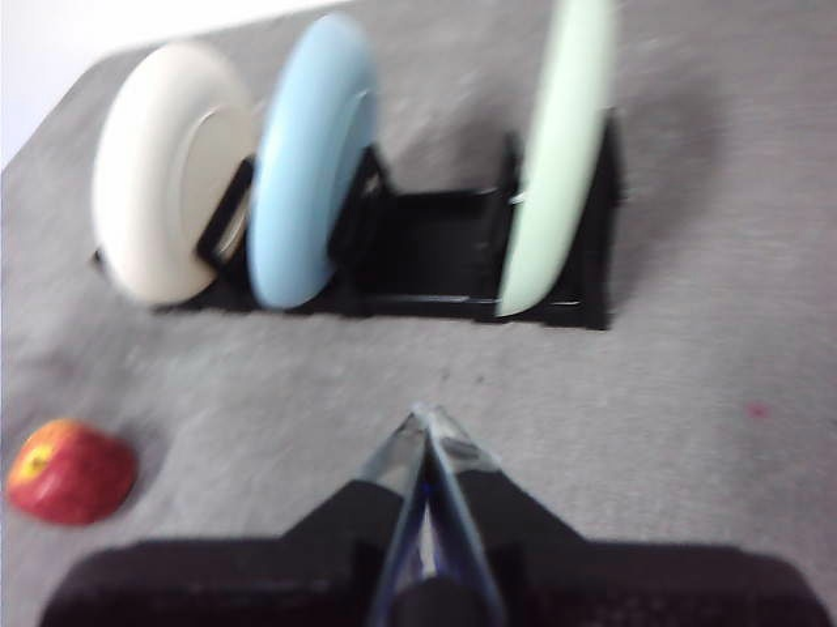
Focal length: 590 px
Give the horizontal offset in the image from the fingertips to the white plate at (178, 133). Report lengths in m. Reply in plain English.
About 0.164 meters to the left, I think.
Align with the apple: left or right? Reply in plain English.
Left.
What planar nudge makes the fingers point straight at the light blue plate at (321, 114) (m)? Reply in plain English.
Adjust 0.058 meters to the left and 0.057 meters up.
Determine, in the wrist camera frame, whether the TCP must shift up or down to point straight at the apple. Reply in plain English.
Shift down, then it points at the apple.
How far ahead of the fingertips is the white plate at (178, 133), measured along the gripper's pointing direction (m)? Reply in plain English.
0.291 meters.
How far ahead along the tool axis is the apple from the TCP (m)? Reply in plain English.
It's 0.211 meters.
